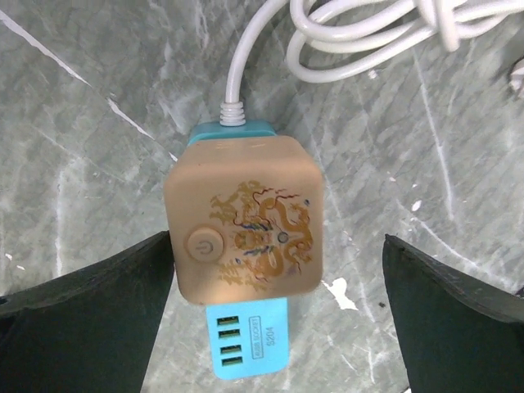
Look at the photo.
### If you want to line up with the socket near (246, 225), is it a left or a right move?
left

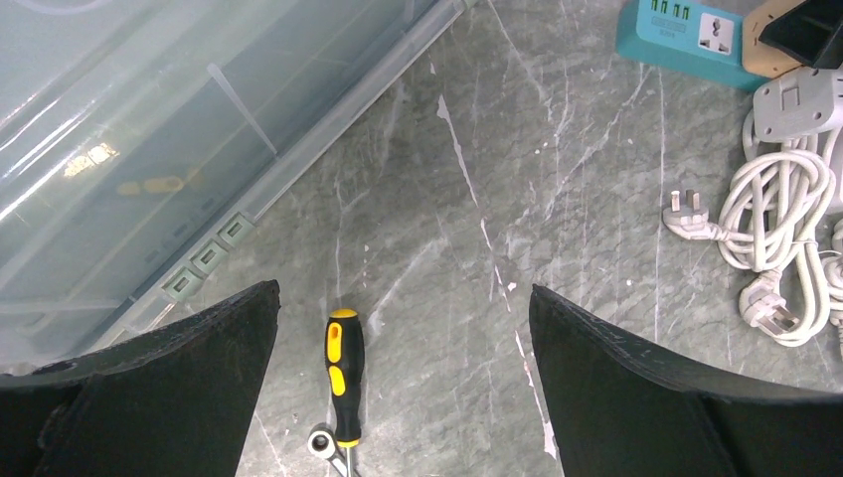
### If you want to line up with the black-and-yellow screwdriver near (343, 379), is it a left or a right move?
left

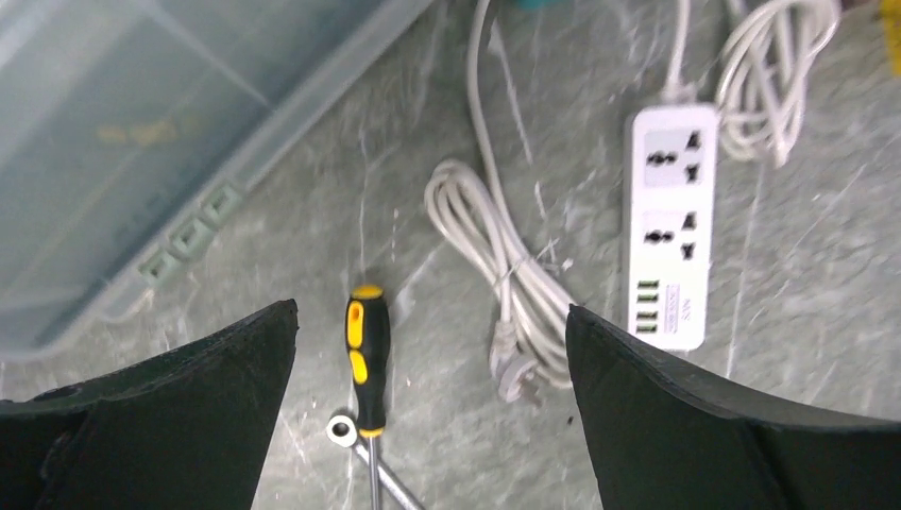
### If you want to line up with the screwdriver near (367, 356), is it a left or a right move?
left

